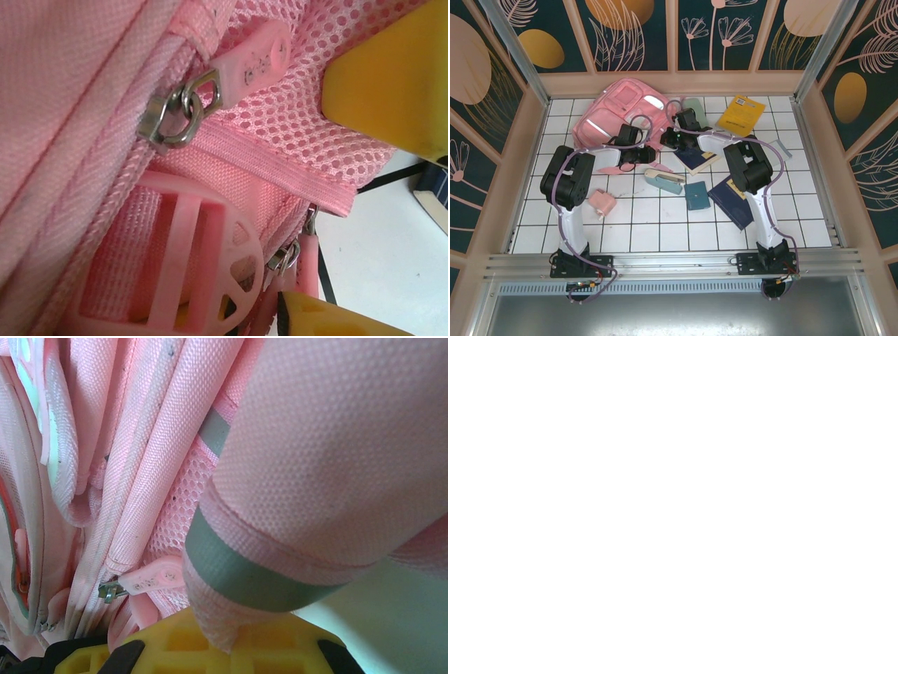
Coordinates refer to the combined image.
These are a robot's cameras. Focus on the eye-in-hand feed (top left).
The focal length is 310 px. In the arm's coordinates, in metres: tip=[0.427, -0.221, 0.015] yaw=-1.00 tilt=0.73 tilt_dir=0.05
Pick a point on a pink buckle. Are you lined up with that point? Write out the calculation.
Pink buckle: at (171, 273)
Where the gripper would land if lowered vertically: (256, 306)
Gap right in the picture ≈ -0.030 m
Gap up in the picture ≈ 0.012 m
Picture right, in the arm's axes = (cos(yaw), sin(yaw)) = (cos(-1.00), sin(-1.00)) = (0.540, -0.841)
Picture up, in the arm's axes = (-sin(yaw), cos(yaw)) = (0.841, 0.540)
Move = gap right × picture right + gap up × picture up = -0.030 × (0.540, -0.841) + 0.012 × (0.841, 0.540) = (-0.006, 0.032) m
New position = tip + move = (0.427, -0.221) + (-0.006, 0.032) = (0.421, -0.189) m
Length of the move = √((-0.006)² + 0.032²) = 0.033 m
Lined up (within 0.02 m)? 0.033 ≥ 0.02, so no
